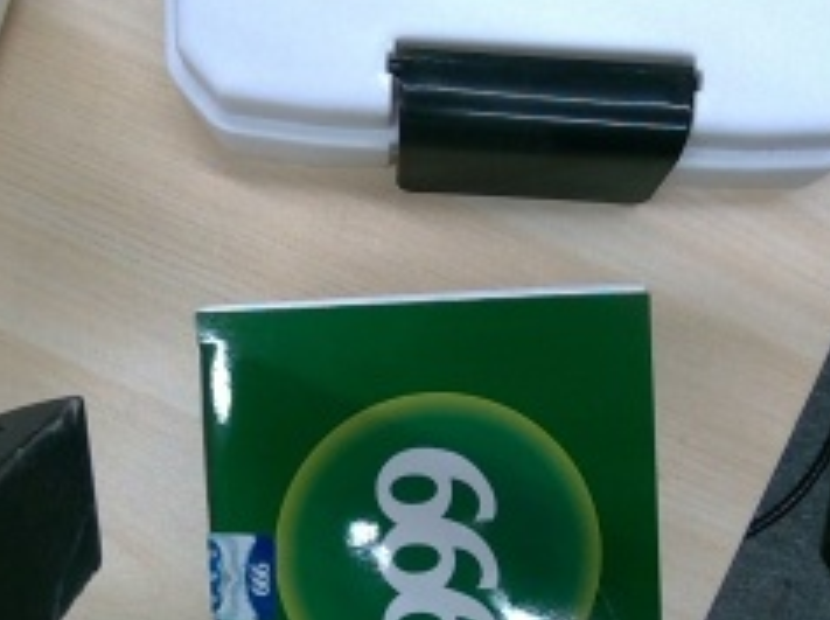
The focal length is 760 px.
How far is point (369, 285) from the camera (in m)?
0.201
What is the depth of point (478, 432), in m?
0.125
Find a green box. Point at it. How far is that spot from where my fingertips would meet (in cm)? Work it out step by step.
Where the fingertips would meet: at (447, 415), depth ≈ 11.2 cm
Green box: at (432, 446), depth ≈ 12.5 cm
Ahead = object depth - fingertip depth = 12.5 - 11.2 = 1.3 cm
Right of the fingertips ≈ -0.1 cm
Down from the fingertips ≈ 0.6 cm
Total distance = sqrt(ahead^2 + right^2 + down^2) = sqrt(1.3^2 + (-0.1)^2 + 0.6^2) = 1.4 cm
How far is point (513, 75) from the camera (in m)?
0.173
